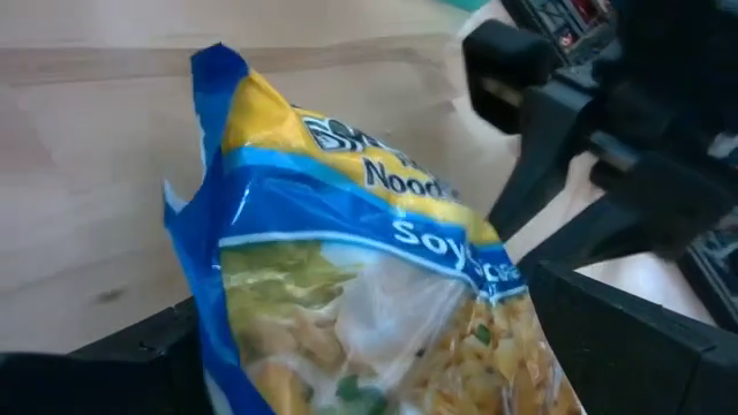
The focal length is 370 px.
How much distance separates the camera from the surface at (494, 142)? In millimetres, please. 273 mm
Pick the farther one: the surface at (133, 352) or the surface at (548, 120). The surface at (548, 120)
What is the direct line distance between the surface at (31, 327) and the surface at (164, 62)? In millimetres, please. 88 mm
If I drew a straight line from the surface at (494, 142) to the surface at (133, 352), how long would it be? In millimetres, please. 259 mm
Can you tell if the surface at (226, 269) is closer to the camera than the surface at (133, 254)? Yes
